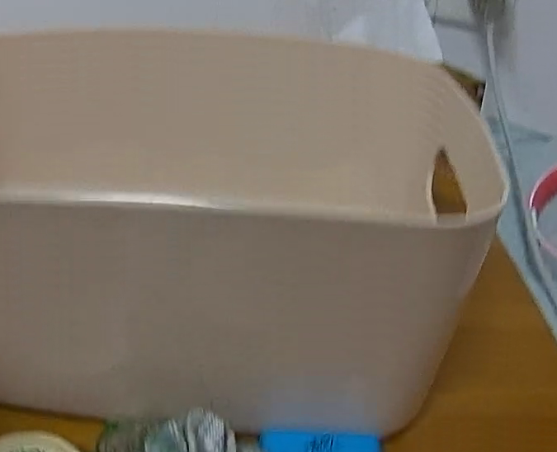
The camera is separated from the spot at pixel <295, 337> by 20.4 cm.
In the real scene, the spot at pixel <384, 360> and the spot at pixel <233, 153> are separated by 20.7 cm, point to point.
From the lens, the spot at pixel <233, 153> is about 38.6 cm away.
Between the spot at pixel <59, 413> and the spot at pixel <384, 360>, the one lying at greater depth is the spot at pixel <59, 413>.
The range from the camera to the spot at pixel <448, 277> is 19.4 cm.
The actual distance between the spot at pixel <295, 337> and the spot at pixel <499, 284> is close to 21.4 cm.
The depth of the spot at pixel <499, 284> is 37.1 cm.
